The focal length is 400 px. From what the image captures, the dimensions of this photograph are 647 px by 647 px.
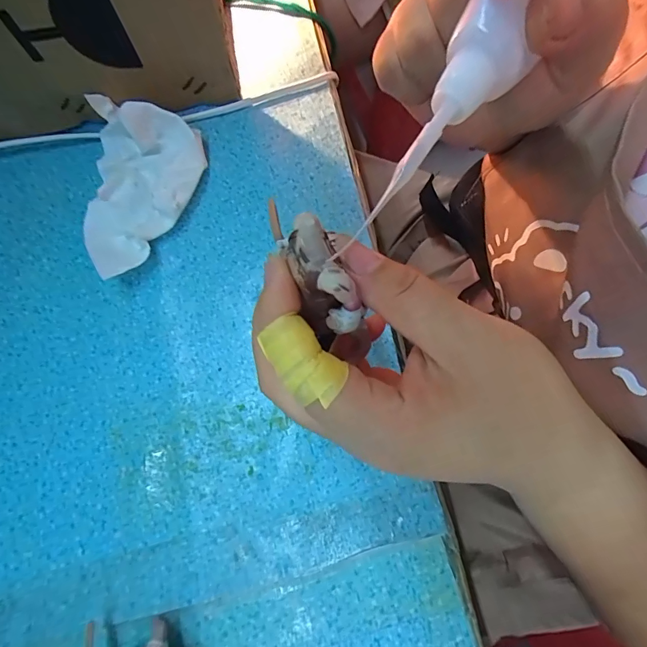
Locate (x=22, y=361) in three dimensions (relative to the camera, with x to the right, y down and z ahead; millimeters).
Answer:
(-185, 23, 242)

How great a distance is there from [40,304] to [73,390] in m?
0.062

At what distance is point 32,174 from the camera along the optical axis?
0.280 meters

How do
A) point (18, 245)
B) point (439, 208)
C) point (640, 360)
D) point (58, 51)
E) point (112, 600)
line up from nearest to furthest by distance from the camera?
1. point (640, 360)
2. point (112, 600)
3. point (58, 51)
4. point (18, 245)
5. point (439, 208)

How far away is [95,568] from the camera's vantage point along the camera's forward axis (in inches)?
8.28

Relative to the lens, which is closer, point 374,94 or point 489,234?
point 489,234

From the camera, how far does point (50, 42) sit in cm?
22.2

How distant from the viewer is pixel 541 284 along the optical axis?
9.17 inches

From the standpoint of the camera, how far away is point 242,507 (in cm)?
21.7

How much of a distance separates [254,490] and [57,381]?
0.447 feet

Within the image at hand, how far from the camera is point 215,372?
0.779 ft

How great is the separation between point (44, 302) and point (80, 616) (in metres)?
0.179

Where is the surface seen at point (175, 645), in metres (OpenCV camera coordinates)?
(-0.075, 0.162, 0.199)

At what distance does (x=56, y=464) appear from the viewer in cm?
22.6

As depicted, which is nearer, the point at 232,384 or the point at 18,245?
the point at 232,384

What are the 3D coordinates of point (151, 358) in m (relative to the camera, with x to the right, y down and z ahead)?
(-0.104, 0.021, 0.241)

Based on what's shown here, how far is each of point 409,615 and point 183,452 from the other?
14.6cm

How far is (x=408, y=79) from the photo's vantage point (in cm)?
16.1

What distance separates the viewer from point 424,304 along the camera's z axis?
0.438ft

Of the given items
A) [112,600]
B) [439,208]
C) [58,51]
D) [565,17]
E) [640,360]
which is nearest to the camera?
[565,17]

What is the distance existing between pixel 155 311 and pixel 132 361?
0.033 meters

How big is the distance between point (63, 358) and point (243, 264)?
0.124 meters

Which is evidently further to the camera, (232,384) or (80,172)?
(80,172)
